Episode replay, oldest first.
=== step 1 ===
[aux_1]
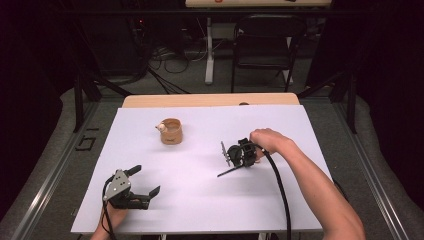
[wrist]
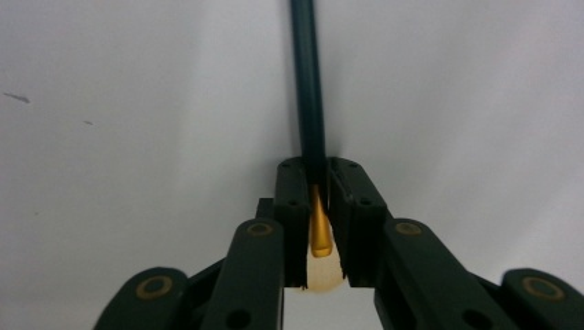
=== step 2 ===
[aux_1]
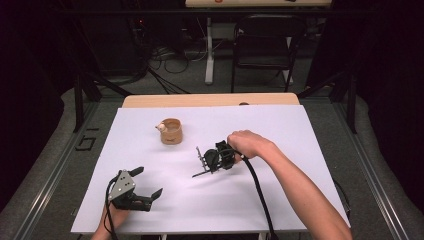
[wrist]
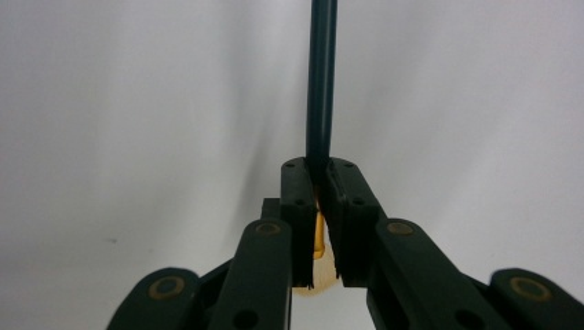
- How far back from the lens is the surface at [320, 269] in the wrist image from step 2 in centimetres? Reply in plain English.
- Depth: 9.9 cm.
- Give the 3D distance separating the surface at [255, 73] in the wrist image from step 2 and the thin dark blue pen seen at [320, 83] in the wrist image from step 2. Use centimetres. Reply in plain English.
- Close to 5.4 cm.
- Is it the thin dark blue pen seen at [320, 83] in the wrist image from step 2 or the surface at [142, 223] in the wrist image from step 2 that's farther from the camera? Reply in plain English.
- That would be the surface at [142, 223] in the wrist image from step 2.
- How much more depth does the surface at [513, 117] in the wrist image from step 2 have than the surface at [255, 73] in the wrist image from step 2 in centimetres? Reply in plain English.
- The surface at [513, 117] in the wrist image from step 2 sits 3.4 cm further back.
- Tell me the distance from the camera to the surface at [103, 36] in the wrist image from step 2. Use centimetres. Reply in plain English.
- Approximately 10.9 cm.
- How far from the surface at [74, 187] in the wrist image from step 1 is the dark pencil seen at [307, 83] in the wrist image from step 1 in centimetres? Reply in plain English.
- The distance is about 8.4 cm.
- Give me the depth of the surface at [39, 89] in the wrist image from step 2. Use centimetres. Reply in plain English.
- About 11.2 cm.
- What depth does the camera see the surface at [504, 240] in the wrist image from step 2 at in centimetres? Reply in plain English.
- I'd say 19.8 cm.
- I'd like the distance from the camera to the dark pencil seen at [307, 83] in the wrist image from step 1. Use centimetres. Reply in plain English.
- Maybe 8.7 cm.
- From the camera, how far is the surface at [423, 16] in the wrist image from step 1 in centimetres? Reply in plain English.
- That's 8.5 cm.
